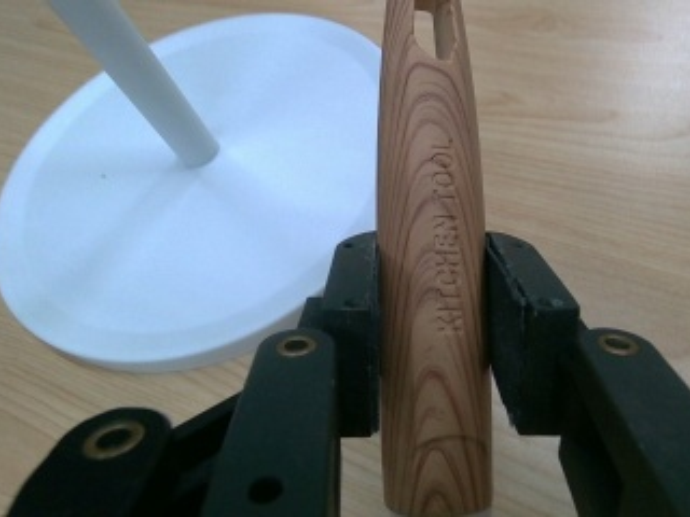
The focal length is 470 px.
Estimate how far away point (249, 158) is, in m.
0.220
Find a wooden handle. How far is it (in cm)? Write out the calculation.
Pixel: (434, 421)
Opposite edges: (380, 258), (482, 256)
Apparent size = sqrt((482 - 380)^2 + (258 - 256)^2) = 102 px
Real size: about 2.0 cm
Distance = focal length * real size / apparent size = 470 * 2.0 / 102 = 9.2 cm
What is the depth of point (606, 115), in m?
0.215
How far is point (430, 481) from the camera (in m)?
0.084
